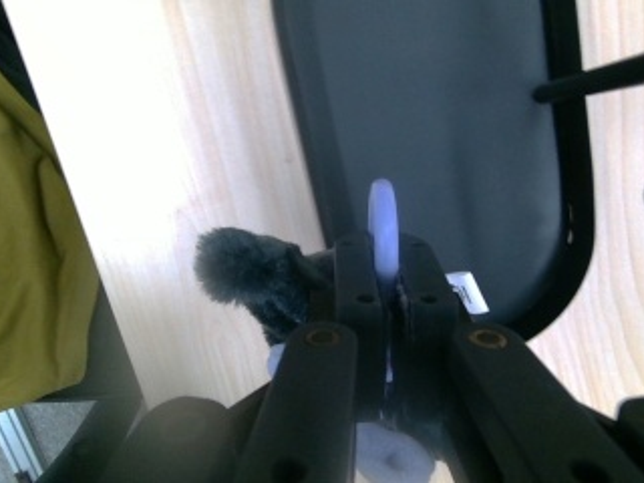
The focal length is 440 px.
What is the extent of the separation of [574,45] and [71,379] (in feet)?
1.577

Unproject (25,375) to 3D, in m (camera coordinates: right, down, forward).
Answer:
(-0.268, 0.121, 0.404)

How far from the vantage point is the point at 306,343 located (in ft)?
0.232

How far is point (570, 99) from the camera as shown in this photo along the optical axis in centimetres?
23.6

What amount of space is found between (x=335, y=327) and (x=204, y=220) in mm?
239

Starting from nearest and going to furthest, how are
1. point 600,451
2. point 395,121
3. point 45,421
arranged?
point 600,451 → point 395,121 → point 45,421

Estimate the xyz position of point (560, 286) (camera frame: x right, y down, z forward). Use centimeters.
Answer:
(14.9, 2.8, 26.6)

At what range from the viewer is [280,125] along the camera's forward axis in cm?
27.6

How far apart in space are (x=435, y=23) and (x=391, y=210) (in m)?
0.194

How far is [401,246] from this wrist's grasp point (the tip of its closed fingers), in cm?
1.0

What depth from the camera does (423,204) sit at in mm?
277

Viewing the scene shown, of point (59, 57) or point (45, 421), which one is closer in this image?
point (59, 57)

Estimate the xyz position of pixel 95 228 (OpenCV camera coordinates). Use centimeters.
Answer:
(-15.5, -0.9, 30.5)

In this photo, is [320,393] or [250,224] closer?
[320,393]

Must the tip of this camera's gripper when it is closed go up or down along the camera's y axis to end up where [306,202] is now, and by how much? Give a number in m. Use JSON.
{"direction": "up", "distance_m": 0.032}

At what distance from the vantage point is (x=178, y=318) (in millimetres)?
318

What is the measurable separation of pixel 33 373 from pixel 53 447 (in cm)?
117.4

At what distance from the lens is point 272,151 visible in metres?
0.281

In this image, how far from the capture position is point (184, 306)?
0.315 meters

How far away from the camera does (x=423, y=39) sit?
253 mm

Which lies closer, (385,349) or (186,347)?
(385,349)

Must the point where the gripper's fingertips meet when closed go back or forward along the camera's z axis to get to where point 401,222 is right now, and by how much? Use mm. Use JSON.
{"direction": "forward", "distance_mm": 169}

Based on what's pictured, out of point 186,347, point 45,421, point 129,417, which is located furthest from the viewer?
point 45,421

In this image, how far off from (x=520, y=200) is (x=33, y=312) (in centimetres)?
38.6

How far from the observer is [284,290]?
0.110 meters

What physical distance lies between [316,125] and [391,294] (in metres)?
0.197

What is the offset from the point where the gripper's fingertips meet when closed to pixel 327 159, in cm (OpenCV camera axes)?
(-1.0, -5.8, 16.3)
